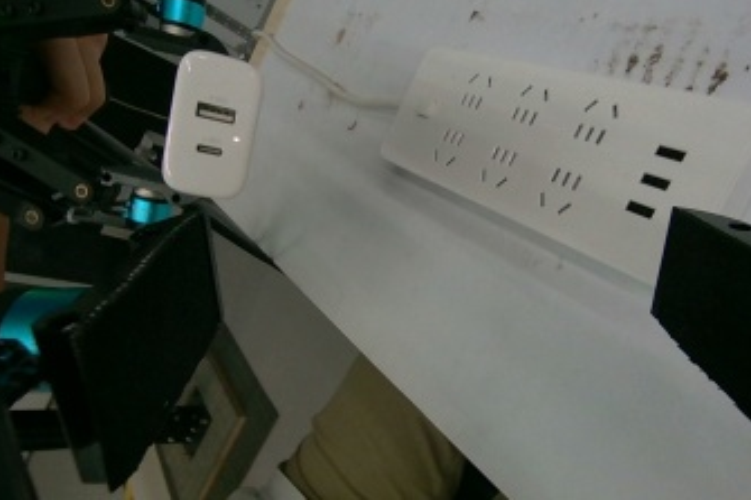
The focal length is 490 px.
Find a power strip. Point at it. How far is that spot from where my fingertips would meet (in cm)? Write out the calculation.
Where the fingertips would meet: pixel (425, 258), depth ≈ 11.2 cm
Power strip: pixel (581, 151), depth ≈ 24.6 cm
Ahead = object depth - fingertip depth = 24.6 - 11.2 = 13.4 cm
Right of the fingertips ≈ 9.0 cm
Down from the fingertips ≈ -4.7 cm
Distance = √(ahead² + right² + down²) = √(13.4² + 9.0² + (-4.7)²) = 16.8 cm
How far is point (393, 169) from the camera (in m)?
0.380
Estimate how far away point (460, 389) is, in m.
0.292
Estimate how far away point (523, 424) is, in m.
0.261
